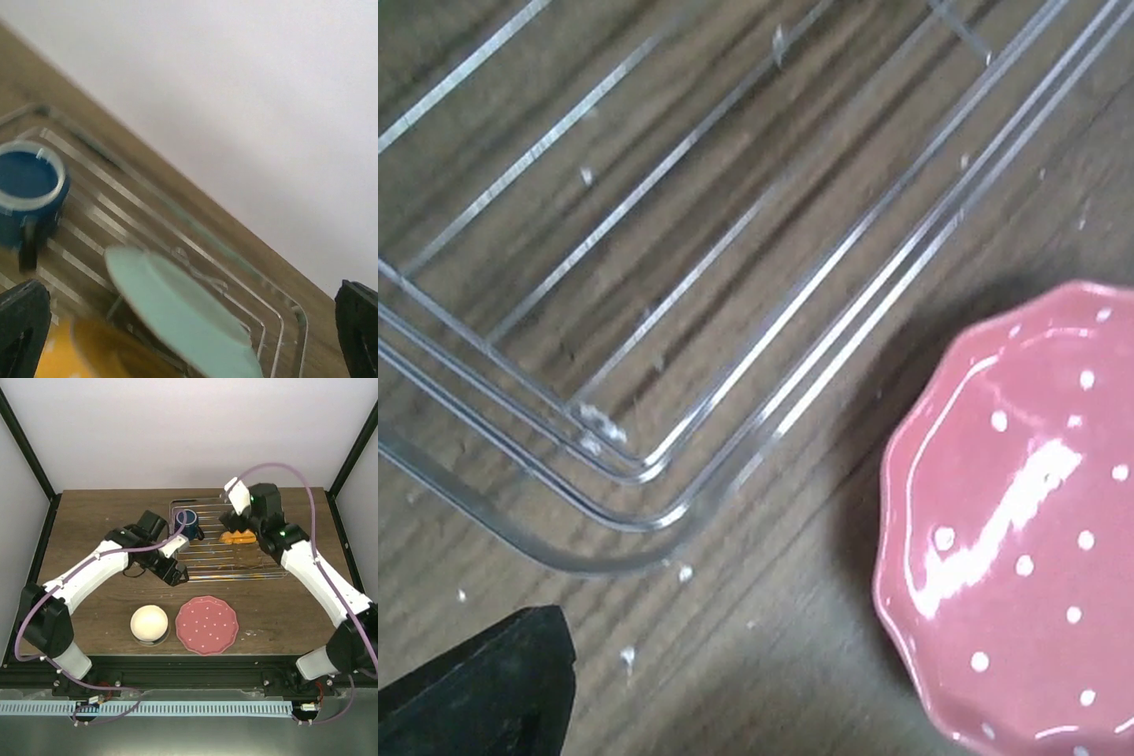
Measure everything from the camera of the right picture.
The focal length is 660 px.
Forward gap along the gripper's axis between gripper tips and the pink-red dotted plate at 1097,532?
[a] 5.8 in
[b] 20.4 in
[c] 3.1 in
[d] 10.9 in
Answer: a
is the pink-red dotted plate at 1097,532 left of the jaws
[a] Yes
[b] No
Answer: b
